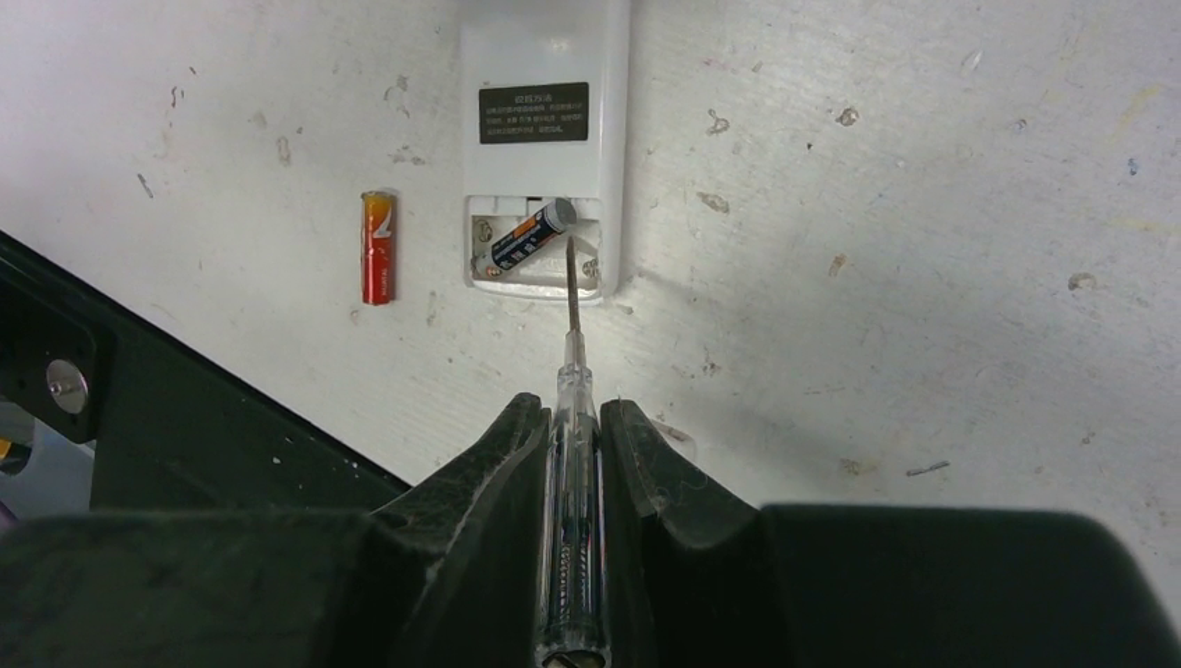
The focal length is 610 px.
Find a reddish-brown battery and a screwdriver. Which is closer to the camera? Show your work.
Reddish-brown battery: at (379, 202), depth ≈ 22.5 cm
Screwdriver: at (571, 601), depth ≈ 9.9 cm
Comparison: 9.9 < 22.5
Closer: screwdriver
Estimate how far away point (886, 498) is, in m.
0.193
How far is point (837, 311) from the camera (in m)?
0.187
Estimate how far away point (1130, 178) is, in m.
0.156
